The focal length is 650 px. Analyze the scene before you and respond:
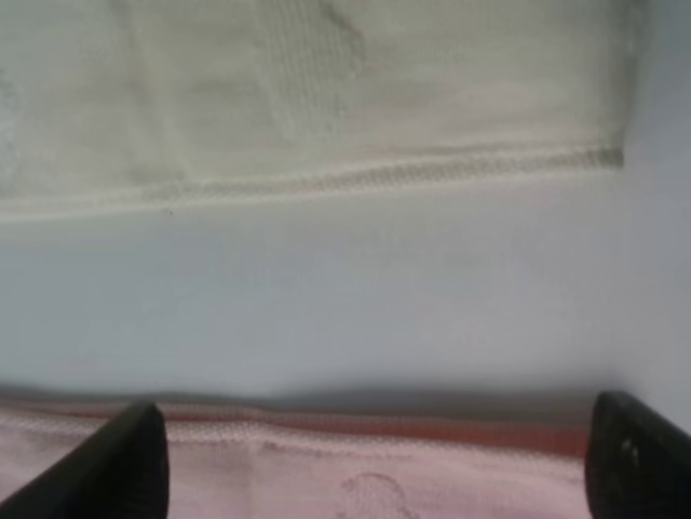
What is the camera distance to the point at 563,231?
17.0cm

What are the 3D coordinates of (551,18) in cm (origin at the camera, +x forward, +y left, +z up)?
(15.2, -4.7, 5.4)

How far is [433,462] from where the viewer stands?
0.192m

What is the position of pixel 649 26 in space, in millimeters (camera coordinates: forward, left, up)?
(150, -69, 52)

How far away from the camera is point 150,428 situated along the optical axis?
0.100m

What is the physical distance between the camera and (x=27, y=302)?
0.688 ft

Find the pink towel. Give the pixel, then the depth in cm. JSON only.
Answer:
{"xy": [356, 476], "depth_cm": 19.8}

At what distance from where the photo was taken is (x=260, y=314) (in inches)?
7.70

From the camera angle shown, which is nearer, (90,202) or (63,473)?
(63,473)

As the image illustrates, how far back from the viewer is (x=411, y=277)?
0.599 feet

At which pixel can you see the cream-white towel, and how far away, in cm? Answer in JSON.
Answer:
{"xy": [324, 97], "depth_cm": 16.8}

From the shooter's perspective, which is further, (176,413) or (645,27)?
(176,413)

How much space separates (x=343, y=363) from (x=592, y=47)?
10.7 centimetres

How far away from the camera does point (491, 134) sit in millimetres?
164

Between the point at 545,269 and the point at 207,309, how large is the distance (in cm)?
9.8

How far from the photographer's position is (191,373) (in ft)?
0.680

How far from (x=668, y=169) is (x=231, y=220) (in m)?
0.114

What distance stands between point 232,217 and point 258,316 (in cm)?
3.1
